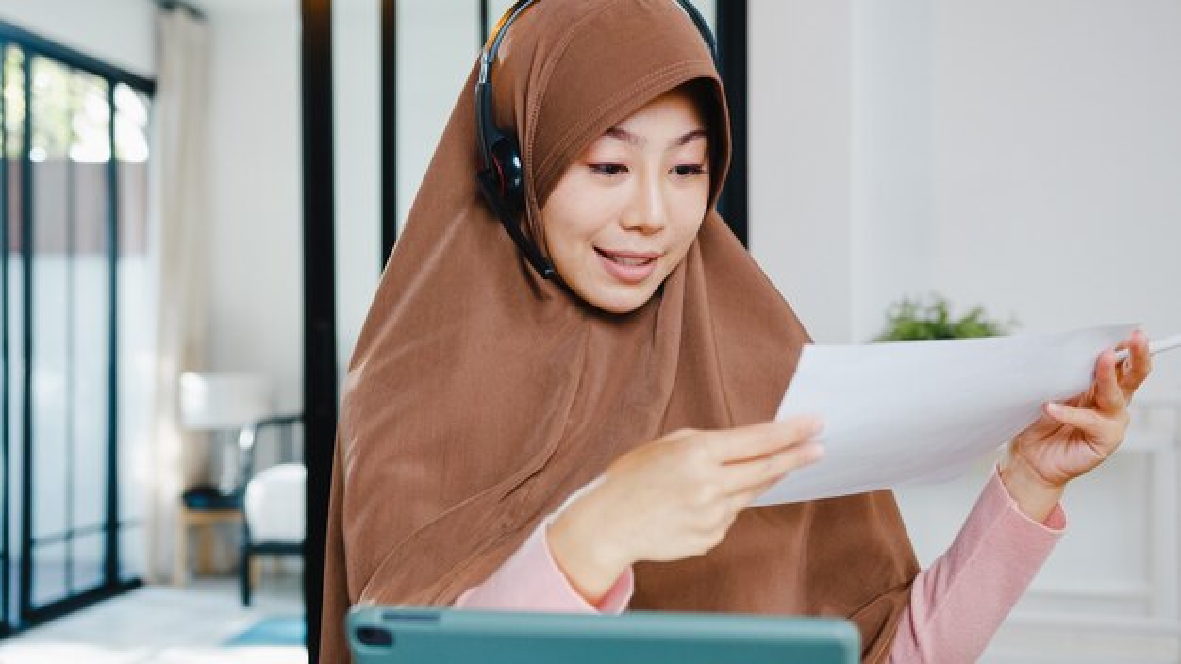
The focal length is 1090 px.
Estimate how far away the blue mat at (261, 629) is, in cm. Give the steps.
Opposite edges: (225, 642), (305, 641)
Real span ≈ 31.4 cm
Apparent span = √((305 - 225)² + (642 - 641)²) = 80 px
Depth = focal length × real span / apparent span = 1090 × 31.4 / 80 = 427.8 cm
